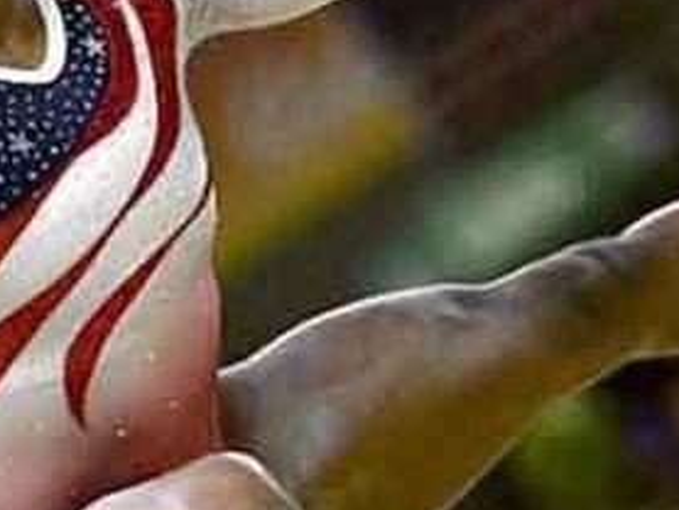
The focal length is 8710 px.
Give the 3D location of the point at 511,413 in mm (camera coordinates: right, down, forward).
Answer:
(174, 160, 8806)

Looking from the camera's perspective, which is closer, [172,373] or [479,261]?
[172,373]

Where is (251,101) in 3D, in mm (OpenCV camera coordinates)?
(-167, -291, 16523)

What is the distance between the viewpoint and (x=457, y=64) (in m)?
16.5

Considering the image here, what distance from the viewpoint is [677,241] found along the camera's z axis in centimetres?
888

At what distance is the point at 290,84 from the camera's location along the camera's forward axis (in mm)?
16509

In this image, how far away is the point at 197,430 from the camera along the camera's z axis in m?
8.49

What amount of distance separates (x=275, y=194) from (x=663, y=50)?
0.80 meters

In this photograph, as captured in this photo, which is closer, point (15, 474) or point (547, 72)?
point (15, 474)

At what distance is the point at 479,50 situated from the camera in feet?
54.2

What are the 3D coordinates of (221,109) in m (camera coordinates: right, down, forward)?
(-0.22, -0.28, 16.47)

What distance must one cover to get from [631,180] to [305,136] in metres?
0.63

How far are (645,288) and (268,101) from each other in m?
7.67

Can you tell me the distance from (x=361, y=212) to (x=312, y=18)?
0.38m

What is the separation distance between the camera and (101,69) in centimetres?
837

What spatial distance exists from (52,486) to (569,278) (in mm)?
735

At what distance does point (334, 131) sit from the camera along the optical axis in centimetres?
1650

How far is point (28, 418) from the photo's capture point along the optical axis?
832cm

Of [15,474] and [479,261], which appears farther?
[479,261]

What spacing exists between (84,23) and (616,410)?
7.91 metres

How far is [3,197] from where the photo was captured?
8210 millimetres
